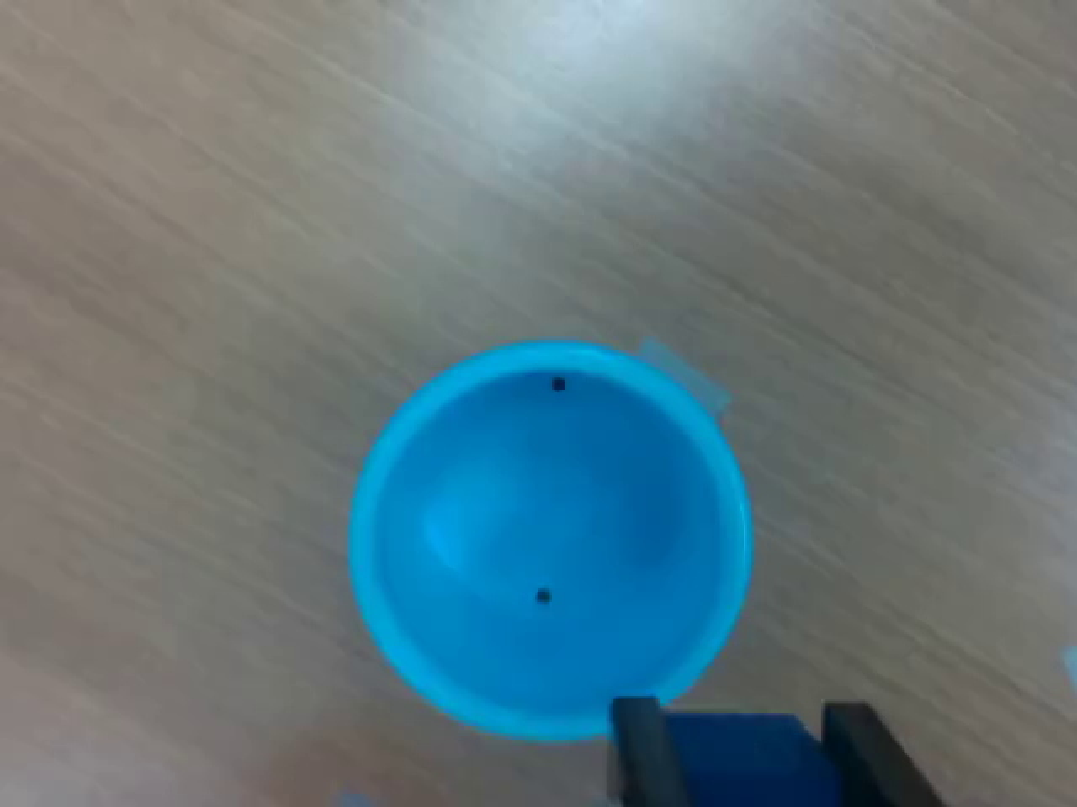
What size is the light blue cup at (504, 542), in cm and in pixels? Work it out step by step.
Actual size ≈ 9.8 cm
Edges: (350, 542), (749, 542)
Size in pixels = 749 − 350 = 399 px
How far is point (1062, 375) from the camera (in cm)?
31.8
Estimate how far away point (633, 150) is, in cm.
31.4
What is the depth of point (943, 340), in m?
0.318
